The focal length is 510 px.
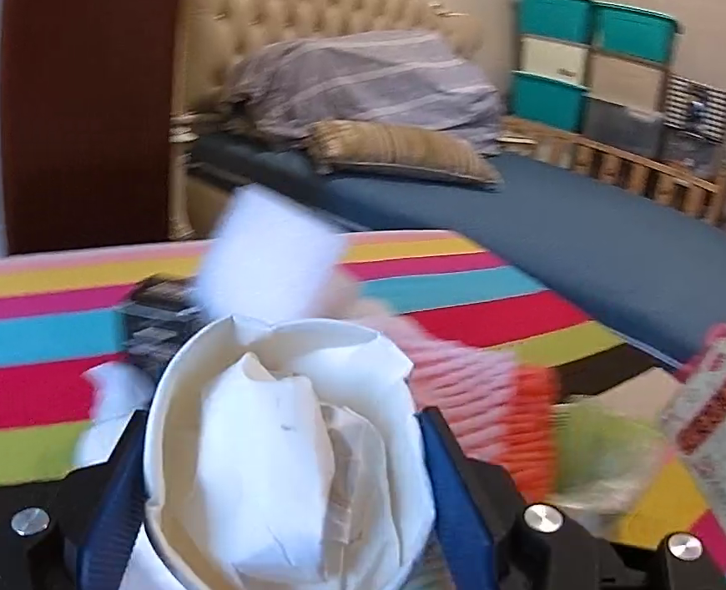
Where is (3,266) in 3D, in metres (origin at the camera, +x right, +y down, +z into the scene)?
(-0.341, -0.027, 0.406)

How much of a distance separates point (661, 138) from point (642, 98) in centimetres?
27.7

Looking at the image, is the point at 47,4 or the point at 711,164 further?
the point at 711,164

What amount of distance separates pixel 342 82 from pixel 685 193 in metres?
2.32

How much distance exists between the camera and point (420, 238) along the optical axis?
0.64 meters

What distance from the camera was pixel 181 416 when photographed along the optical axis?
0.11m

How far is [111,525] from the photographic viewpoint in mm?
72

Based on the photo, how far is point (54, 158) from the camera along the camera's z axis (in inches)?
24.89

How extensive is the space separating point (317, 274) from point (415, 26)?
2.74 metres

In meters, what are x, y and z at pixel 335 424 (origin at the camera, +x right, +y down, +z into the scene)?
(-0.006, 0.028, 0.111)

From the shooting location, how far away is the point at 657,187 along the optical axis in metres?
2.85

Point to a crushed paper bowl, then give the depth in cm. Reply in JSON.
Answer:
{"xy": [290, 479], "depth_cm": 9.5}

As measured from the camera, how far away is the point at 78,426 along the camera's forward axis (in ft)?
0.83

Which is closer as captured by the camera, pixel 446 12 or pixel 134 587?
pixel 134 587

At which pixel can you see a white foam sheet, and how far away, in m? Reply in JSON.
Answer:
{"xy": [269, 258], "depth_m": 0.210}

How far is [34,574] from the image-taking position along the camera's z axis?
5.5 centimetres

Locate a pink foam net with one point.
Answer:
(474, 404)

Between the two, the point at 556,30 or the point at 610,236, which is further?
the point at 556,30

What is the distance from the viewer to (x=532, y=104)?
3.38 meters

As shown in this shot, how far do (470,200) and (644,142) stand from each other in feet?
7.38

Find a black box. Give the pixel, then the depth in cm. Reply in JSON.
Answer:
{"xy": [161, 325], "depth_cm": 21.6}
